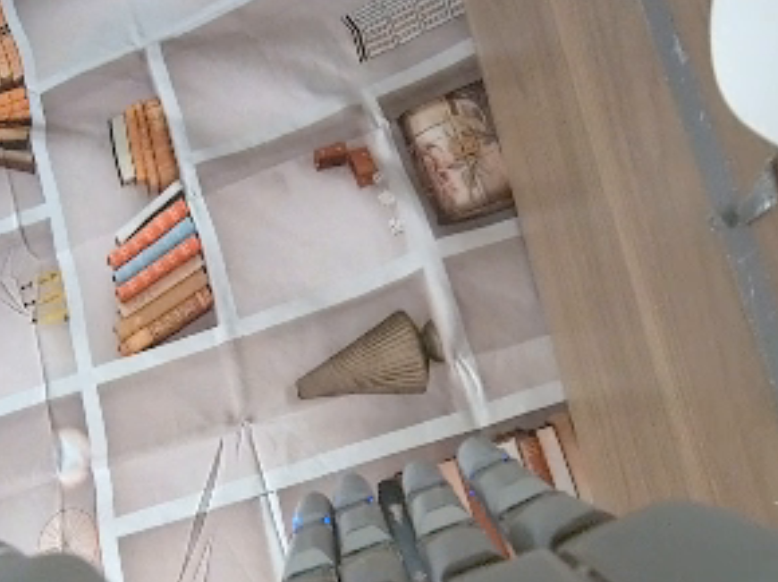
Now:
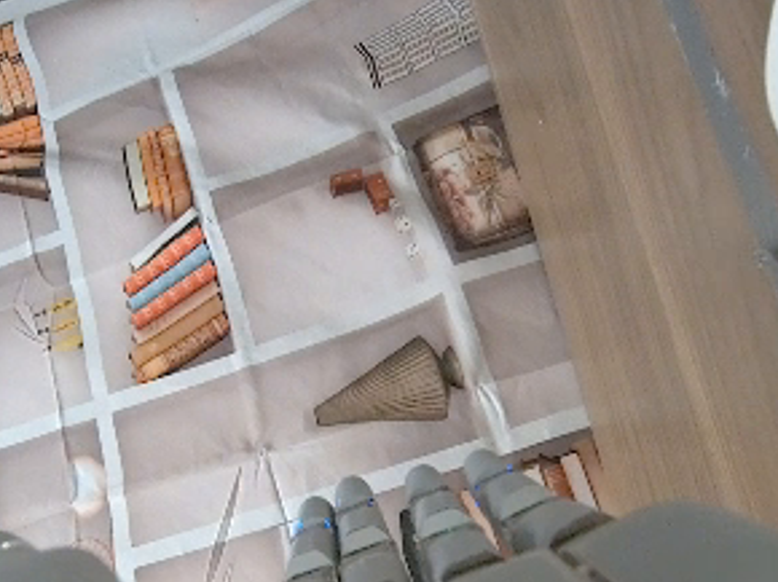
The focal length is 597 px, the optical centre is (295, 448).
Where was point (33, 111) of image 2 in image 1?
[19, 83]
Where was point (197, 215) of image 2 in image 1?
[181, 189]
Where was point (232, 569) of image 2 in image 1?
[213, 539]
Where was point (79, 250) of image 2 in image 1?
[64, 223]
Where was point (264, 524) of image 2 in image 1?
[245, 495]
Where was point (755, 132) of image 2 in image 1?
[708, 97]
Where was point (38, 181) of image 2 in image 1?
[25, 154]
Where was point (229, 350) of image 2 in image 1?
[212, 323]
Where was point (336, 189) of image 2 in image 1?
[320, 162]
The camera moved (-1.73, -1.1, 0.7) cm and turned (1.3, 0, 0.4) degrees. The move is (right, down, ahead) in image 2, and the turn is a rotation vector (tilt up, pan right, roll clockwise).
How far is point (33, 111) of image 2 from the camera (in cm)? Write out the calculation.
Same point in image 1: (19, 83)
Lens distortion: small, but non-square pixels can throw off triangulation
Depth ≈ 73.4 cm
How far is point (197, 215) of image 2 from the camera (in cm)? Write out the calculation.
Same point in image 1: (181, 189)
Lens distortion: small, but non-square pixels can throw off triangulation
Depth ≈ 62.6 cm
